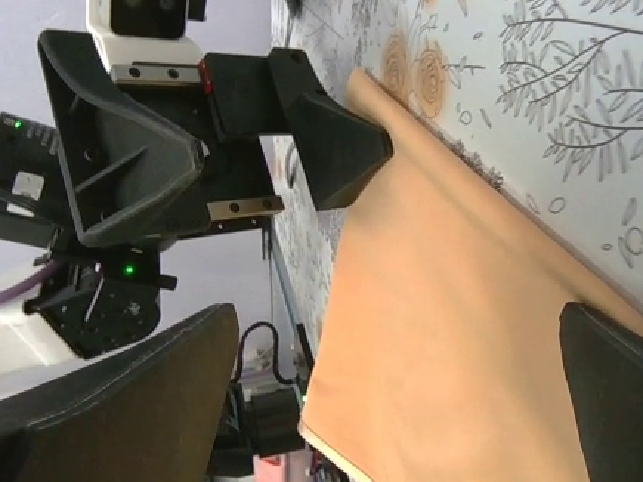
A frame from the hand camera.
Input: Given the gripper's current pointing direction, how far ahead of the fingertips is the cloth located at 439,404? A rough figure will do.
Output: approximately 28 mm
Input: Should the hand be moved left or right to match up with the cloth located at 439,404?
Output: right
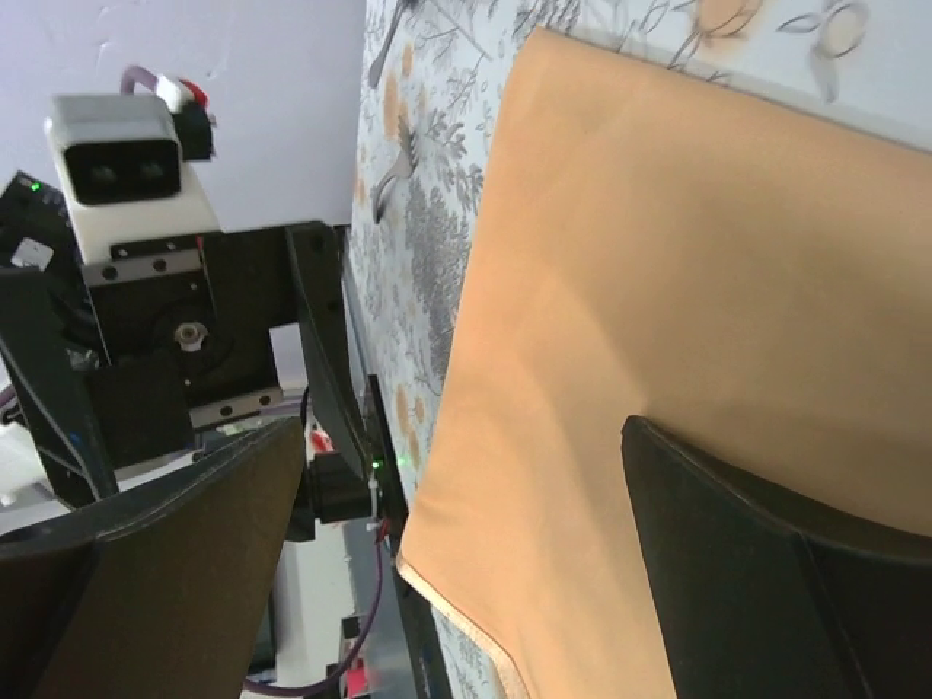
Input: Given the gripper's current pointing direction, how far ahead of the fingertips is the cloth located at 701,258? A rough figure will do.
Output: approximately 16 mm
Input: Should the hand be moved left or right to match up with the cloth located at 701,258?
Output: right
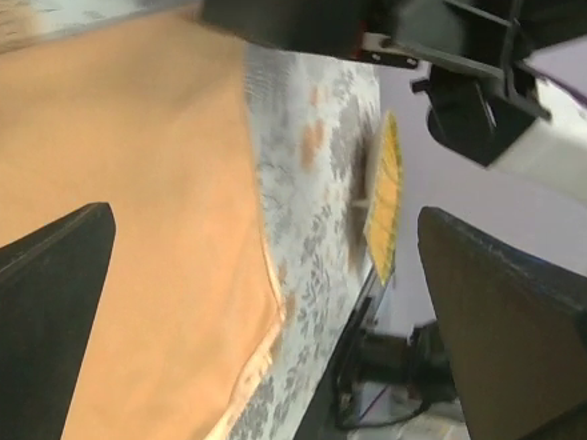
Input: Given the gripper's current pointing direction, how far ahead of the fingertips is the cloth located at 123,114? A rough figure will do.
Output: approximately 77 mm
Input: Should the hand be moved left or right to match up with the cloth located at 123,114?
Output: left
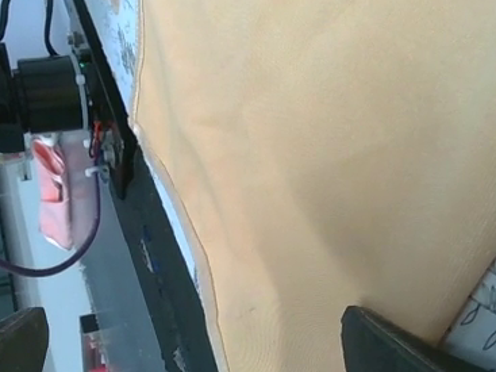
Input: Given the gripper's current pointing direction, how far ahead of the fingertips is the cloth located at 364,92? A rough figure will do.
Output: approximately 31 mm
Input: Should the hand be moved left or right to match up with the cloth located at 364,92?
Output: right
